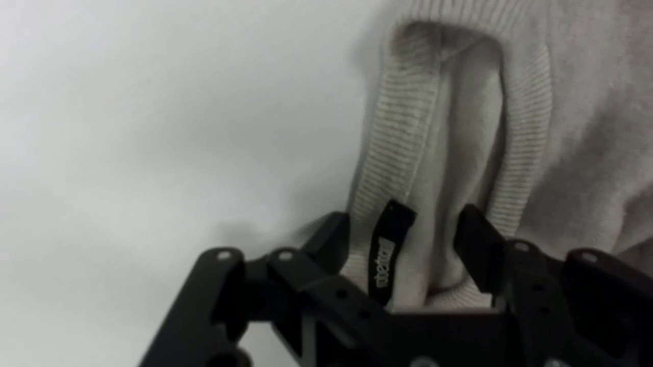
real distance the point at column 187, row 293 to the small black tag at column 385, row 254	3.1 inches
real distance the point at column 252, row 99 to the point at column 577, row 189	5.5 inches
real distance the point at column 552, row 101 to the point at column 238, row 33	4.6 inches
real distance the point at column 299, row 152 to the point at column 575, row 178	4.6 inches
estimated depth of the small black tag at column 385, row 254	5.9 inches
camera-to-point at column 238, row 33 distance	4.6 inches
the point at column 299, row 152 range from camera	5.4 inches
